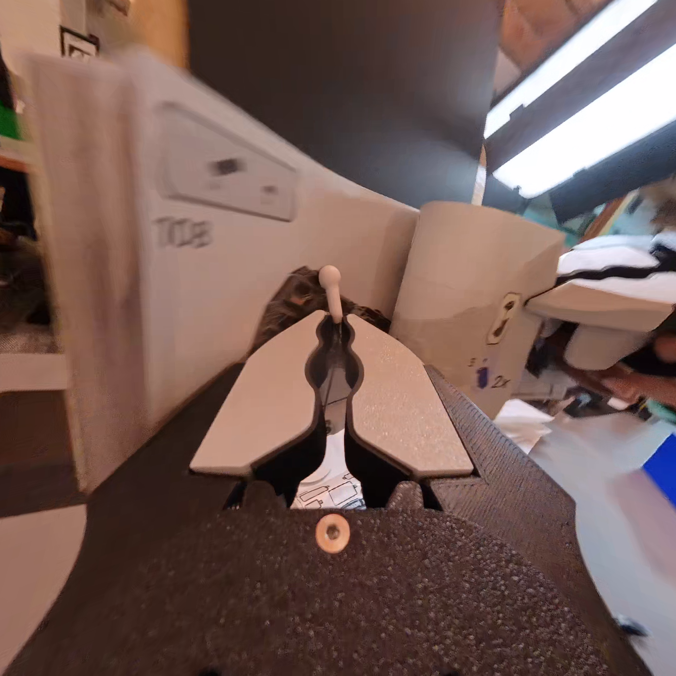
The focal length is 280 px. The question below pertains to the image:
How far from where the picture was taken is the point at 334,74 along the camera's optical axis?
119mm

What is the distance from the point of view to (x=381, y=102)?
147mm

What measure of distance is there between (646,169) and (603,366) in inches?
17.89

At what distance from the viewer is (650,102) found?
340mm

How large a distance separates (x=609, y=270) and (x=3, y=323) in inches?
77.61

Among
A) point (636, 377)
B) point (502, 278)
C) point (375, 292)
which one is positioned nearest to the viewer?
point (502, 278)

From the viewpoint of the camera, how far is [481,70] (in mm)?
239

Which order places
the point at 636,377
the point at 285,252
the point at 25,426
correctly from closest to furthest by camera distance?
the point at 285,252, the point at 636,377, the point at 25,426

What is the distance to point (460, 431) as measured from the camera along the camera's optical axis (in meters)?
0.073

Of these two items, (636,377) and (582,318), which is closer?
(582,318)

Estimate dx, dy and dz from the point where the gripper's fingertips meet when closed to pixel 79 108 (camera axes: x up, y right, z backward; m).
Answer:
(0.037, -0.051, 0.086)

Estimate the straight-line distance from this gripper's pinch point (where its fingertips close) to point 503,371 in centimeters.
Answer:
10.7

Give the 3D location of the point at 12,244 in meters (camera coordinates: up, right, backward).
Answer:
(0.582, -2.038, -1.773)

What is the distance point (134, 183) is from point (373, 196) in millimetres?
103

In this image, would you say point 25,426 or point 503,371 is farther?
point 25,426

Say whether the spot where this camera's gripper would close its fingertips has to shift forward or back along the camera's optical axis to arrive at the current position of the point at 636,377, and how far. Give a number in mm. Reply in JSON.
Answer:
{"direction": "forward", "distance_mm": 44}

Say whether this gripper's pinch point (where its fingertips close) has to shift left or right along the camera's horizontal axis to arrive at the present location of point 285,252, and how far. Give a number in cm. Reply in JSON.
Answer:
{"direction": "left", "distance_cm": 1.8}

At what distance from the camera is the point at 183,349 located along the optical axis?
8.4 centimetres

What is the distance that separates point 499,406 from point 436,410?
132mm

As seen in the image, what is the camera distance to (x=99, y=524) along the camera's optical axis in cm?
5.3

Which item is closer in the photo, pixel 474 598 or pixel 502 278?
pixel 474 598

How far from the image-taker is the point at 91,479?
92 mm

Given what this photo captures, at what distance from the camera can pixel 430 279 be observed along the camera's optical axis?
0.466 ft

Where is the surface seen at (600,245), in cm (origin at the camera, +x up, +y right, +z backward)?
(5.9, 16.9, -18.2)

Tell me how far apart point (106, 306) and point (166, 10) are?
87mm

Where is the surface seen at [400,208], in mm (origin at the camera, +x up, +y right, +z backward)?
(72, 35, -157)

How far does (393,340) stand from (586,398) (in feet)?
3.112
